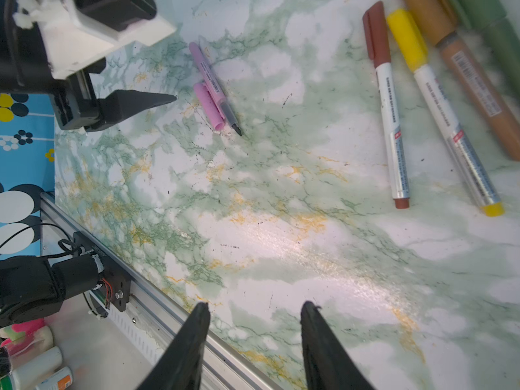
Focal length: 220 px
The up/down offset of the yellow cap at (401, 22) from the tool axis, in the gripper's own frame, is 11.7 centimetres up.
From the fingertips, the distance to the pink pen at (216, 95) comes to 20.5 centimetres.
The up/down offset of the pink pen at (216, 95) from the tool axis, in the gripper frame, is 6.7 centimetres up.
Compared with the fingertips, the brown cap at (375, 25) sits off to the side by 9.0 centimetres to the right.
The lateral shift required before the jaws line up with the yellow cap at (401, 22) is 10.3 centimetres to the right.
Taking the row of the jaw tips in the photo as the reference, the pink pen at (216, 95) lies above it.
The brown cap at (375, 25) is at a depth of 15.7 centimetres.
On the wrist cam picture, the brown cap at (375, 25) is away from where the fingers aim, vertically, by 11.6 centimetres up.
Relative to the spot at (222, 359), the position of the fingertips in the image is higher.
